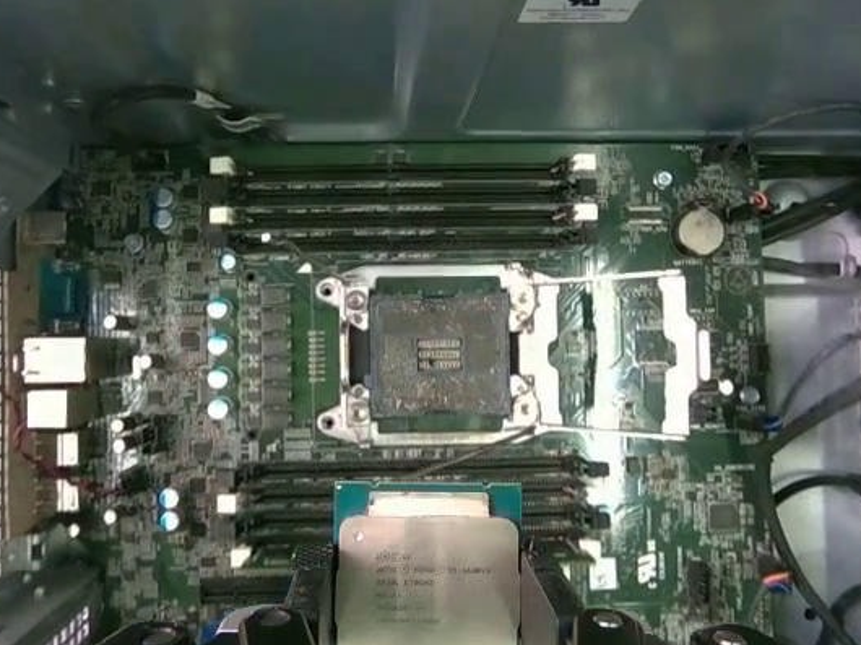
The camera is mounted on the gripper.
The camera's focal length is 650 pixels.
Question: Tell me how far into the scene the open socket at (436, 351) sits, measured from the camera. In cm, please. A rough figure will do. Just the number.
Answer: 27

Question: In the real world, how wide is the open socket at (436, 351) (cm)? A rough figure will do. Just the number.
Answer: 7

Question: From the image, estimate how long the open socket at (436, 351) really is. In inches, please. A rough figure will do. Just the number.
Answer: 6

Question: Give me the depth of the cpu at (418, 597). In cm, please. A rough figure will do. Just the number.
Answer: 15

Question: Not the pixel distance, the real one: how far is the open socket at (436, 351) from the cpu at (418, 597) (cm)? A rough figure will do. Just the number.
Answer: 13

